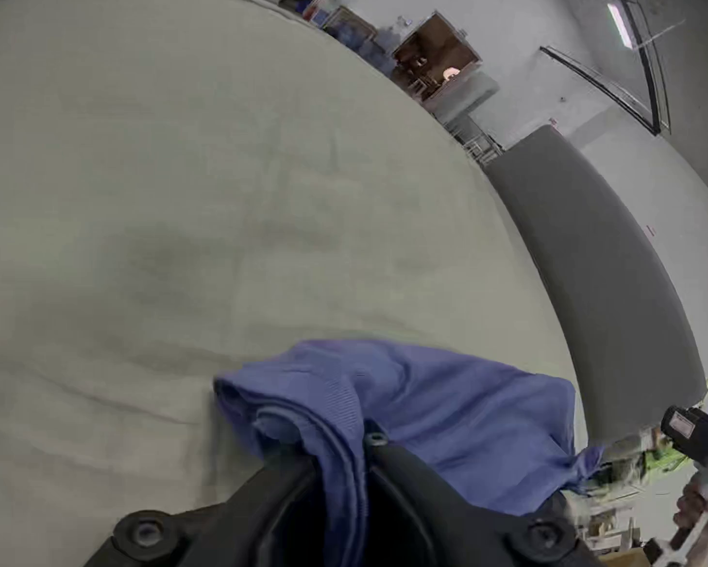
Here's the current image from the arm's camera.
- Work out how far pixel (547, 293) is from the camera's viewpoint.
- about 95.6 centimetres
- What's the distance from my viewpoint to pixel (230, 207)?
- about 16.1 centimetres
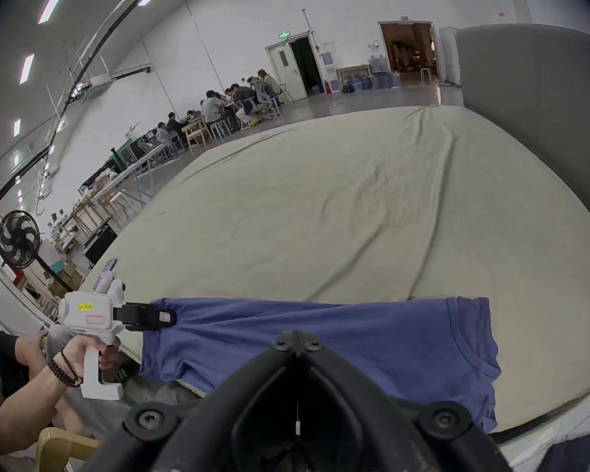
- Work out how far pixel (310, 274) is from the camera's viewpoint.
- about 38.2 centimetres
- What's the distance from my viewpoint to pixel (274, 190)?
- about 65.9 centimetres
